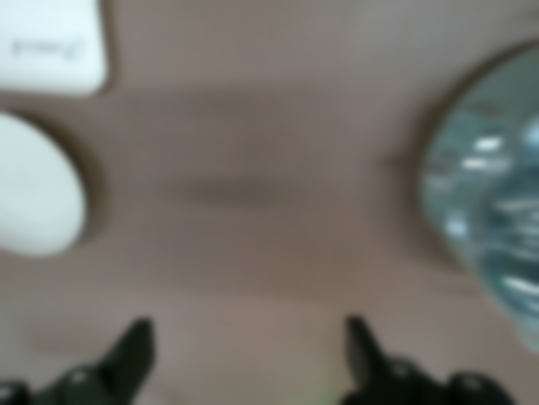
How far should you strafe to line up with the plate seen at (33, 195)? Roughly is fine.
left: 32cm
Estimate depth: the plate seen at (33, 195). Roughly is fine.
45cm
